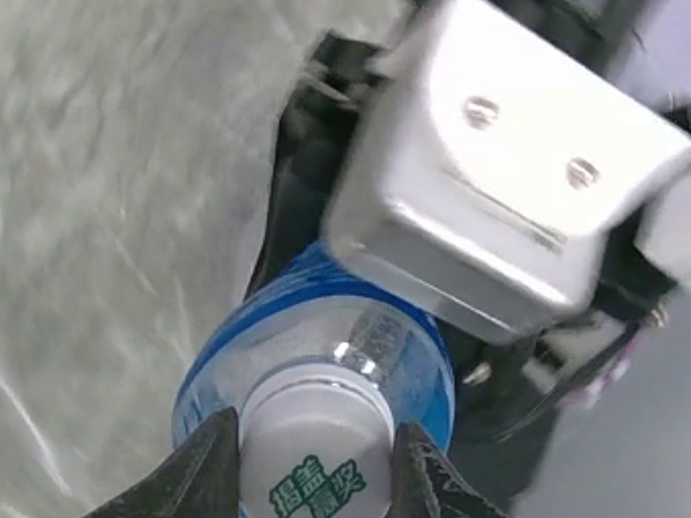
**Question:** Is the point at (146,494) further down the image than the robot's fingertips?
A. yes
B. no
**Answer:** A. yes

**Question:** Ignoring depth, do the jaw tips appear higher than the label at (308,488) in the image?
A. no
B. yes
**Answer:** B. yes

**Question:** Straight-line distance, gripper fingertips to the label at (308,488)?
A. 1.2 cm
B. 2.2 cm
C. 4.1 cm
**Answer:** A. 1.2 cm

